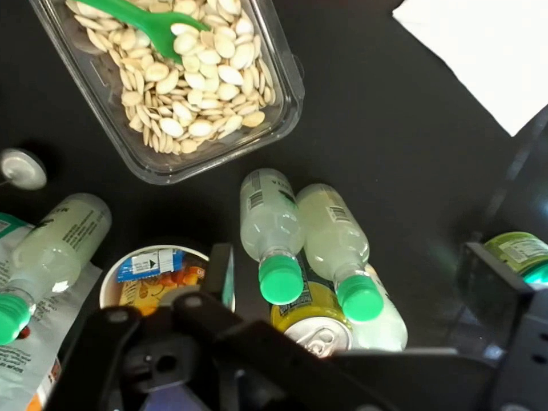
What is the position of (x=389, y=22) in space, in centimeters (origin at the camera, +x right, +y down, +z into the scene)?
(9.6, -15.3, 35.2)

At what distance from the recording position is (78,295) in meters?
0.369

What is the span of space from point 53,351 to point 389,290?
326 millimetres

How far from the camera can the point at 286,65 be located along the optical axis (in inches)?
11.87

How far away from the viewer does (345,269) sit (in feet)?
0.920

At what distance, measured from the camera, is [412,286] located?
0.458 metres

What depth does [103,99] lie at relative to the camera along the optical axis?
29.9 centimetres

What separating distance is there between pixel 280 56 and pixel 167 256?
6.90 inches

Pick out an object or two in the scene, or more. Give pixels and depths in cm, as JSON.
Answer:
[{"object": "drink can", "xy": [315, 322], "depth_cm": 28.1}, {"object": "snack tub", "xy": [113, 289], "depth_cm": 34.7}]

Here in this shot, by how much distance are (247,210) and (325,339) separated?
0.352 ft

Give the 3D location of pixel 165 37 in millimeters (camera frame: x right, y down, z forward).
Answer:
(-78, -120, 300)

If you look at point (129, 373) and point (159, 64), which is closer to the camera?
point (129, 373)

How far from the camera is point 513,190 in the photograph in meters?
0.421

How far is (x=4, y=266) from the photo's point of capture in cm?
32.1

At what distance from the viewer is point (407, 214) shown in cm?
42.3

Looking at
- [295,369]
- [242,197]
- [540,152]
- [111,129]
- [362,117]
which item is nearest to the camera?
[295,369]

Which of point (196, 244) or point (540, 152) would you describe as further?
point (540, 152)

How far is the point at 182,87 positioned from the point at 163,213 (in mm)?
137
